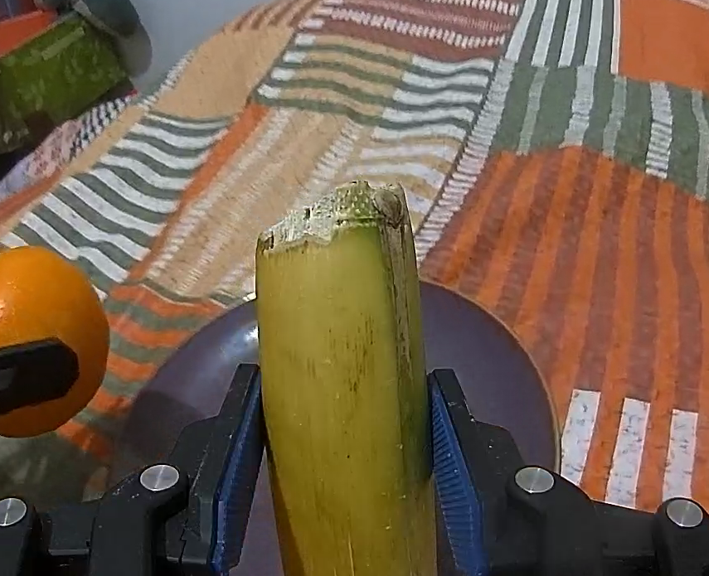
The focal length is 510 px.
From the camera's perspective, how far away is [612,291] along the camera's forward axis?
24.0 centimetres

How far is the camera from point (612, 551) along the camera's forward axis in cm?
6.2

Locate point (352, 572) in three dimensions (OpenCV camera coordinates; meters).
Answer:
(0.000, 0.057, 0.091)

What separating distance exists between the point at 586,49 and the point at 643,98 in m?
0.091

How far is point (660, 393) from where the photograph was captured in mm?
193

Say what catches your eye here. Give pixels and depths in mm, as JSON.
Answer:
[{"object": "purple plate", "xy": [514, 371], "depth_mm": 205}, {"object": "bed", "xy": [647, 223], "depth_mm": 283}]

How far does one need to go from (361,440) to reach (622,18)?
0.506 meters

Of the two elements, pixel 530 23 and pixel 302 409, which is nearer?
pixel 302 409

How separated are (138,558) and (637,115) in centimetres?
38.2

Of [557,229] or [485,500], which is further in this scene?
[557,229]

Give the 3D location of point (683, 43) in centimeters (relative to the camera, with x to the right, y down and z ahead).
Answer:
(31.6, -22.6, 37.2)

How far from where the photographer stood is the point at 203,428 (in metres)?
0.093

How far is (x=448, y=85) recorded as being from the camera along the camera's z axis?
393 millimetres

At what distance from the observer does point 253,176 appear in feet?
1.186

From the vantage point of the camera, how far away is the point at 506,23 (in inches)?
17.30

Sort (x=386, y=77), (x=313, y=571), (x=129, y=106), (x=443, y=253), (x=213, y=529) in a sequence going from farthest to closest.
(x=129, y=106), (x=386, y=77), (x=443, y=253), (x=313, y=571), (x=213, y=529)

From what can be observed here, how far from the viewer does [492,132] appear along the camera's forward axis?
356mm

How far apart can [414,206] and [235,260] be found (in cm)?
11.8
